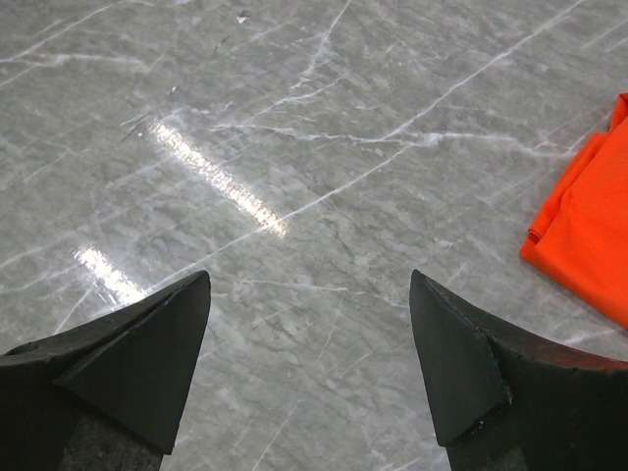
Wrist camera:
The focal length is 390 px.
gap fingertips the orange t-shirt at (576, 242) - 28.9 centimeters
